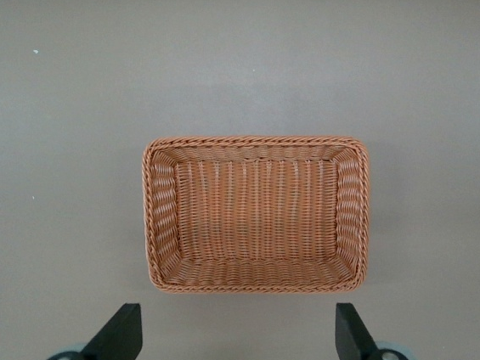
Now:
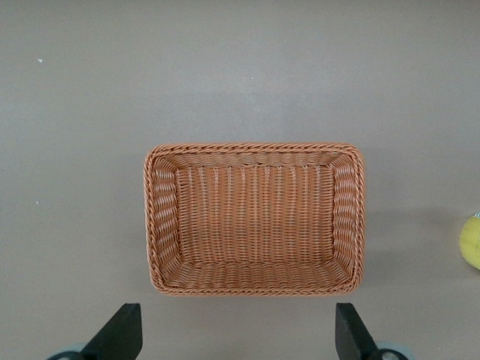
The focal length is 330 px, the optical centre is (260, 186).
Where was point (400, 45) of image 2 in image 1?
[406, 36]
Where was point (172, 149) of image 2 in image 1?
[172, 143]
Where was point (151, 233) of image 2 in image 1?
[150, 228]
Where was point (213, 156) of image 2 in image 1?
[213, 150]
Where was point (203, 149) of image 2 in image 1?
[203, 142]
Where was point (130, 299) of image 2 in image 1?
[130, 298]
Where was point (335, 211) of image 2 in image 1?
[338, 207]
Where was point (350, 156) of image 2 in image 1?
[354, 150]
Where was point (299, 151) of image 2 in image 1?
[302, 145]
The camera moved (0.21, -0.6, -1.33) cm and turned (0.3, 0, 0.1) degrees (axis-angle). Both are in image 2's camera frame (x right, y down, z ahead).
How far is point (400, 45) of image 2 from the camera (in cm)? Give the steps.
Match in image 1: (406, 36)
Lens distortion: small
Corrected for the turn = (406, 36) rotated by (-0.3, 0, -0.1) degrees = (405, 38)
Disparity in y = 38 - 45 = -7 px, too small to triangulate
Estimated depth ≈ 55.0 cm
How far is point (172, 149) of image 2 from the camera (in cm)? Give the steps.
Match in image 1: (172, 143)
Lens distortion: small
Corrected for the turn = (172, 143) rotated by (-0.3, 0, -0.1) degrees = (172, 145)
Disparity in y = 145 - 149 = -4 px, too small to triangulate
Estimated depth ≈ 51.0 cm
